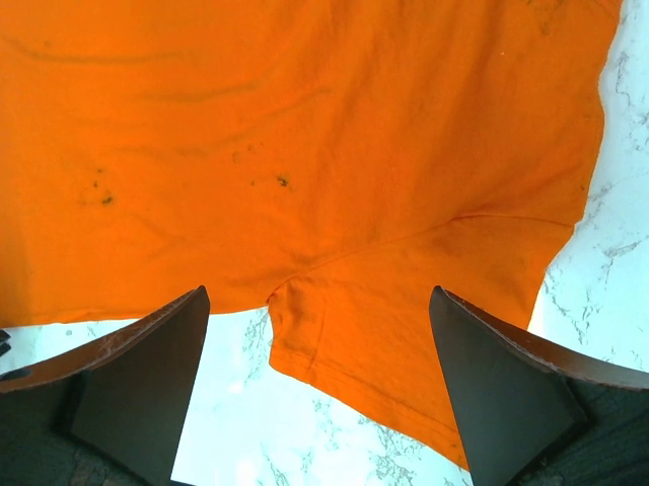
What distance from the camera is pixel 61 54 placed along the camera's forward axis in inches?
14.68

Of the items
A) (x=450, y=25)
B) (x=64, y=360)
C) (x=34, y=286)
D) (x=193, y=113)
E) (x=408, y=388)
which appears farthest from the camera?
(x=34, y=286)

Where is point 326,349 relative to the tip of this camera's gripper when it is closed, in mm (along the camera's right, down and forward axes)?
(4, 58, 146)

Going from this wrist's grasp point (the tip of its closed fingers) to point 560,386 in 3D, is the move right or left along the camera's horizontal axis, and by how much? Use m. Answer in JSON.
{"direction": "right", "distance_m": 0.043}

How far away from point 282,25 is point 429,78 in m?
0.115

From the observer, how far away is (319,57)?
0.269 meters

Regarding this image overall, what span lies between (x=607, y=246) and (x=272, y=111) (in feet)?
0.763

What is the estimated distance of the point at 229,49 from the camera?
0.986 feet

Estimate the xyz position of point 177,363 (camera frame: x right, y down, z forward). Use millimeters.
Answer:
(-44, 36, 119)

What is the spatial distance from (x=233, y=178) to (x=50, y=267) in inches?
9.63

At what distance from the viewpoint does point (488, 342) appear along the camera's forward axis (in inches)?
3.86

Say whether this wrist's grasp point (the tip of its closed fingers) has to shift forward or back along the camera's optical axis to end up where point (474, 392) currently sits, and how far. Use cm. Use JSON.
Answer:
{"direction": "back", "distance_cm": 4.1}

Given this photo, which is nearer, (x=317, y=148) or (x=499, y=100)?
(x=499, y=100)

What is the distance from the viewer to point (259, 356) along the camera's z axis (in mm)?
322

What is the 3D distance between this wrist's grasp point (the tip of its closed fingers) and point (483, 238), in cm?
13.8

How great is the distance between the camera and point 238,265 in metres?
0.316

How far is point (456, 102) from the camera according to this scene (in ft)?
0.779

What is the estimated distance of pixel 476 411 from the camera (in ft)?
0.349

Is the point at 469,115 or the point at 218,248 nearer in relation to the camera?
the point at 469,115

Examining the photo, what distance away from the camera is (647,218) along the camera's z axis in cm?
21.4

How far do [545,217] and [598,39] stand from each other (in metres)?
0.097

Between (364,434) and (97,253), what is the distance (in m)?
0.292

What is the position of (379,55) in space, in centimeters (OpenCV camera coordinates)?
(3.7, -12.1, 25.2)

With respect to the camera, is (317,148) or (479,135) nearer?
(479,135)

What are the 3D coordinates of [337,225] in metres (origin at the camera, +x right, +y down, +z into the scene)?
(0.010, -0.013, 0.280)

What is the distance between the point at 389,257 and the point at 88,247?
294mm

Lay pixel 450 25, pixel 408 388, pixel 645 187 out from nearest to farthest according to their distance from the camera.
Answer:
pixel 645 187
pixel 450 25
pixel 408 388
